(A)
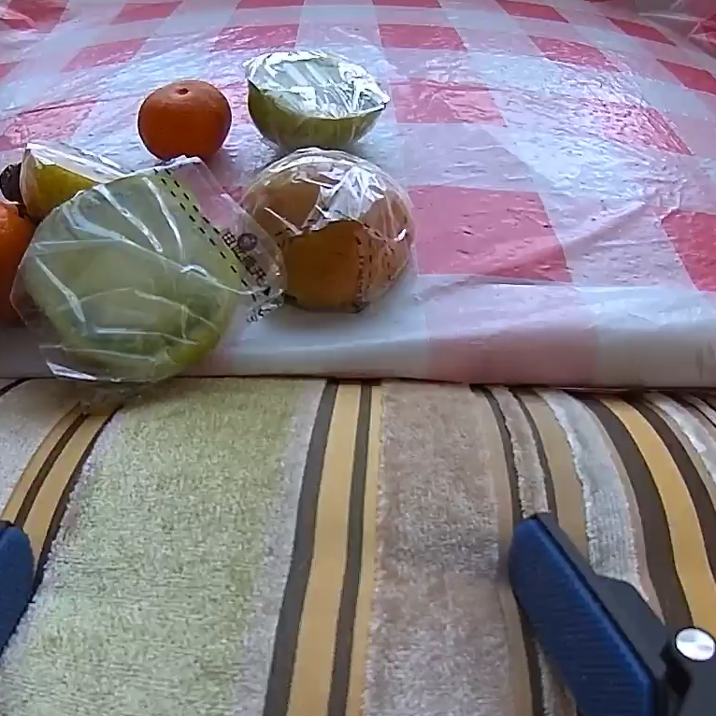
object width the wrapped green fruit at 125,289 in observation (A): 59 millimetres
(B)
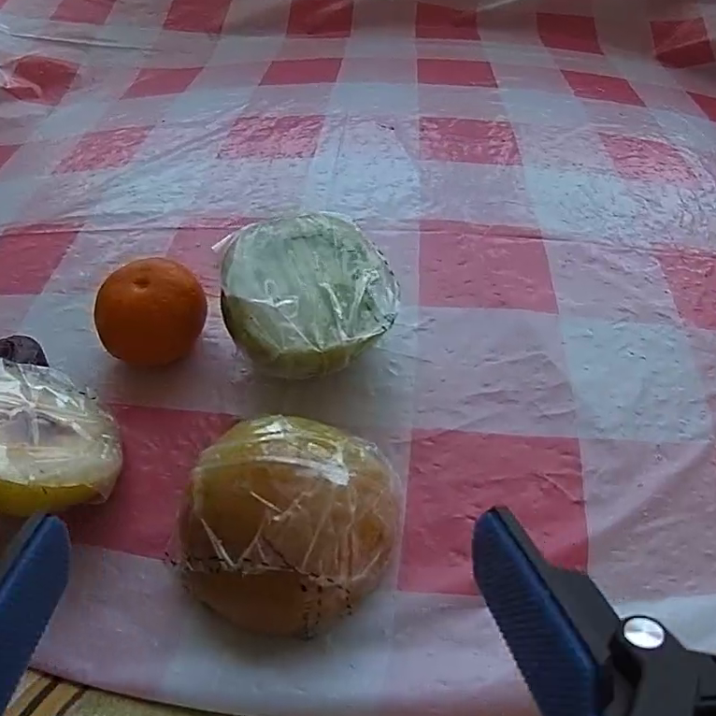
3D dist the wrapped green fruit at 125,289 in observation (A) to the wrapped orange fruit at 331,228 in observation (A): 63 millimetres
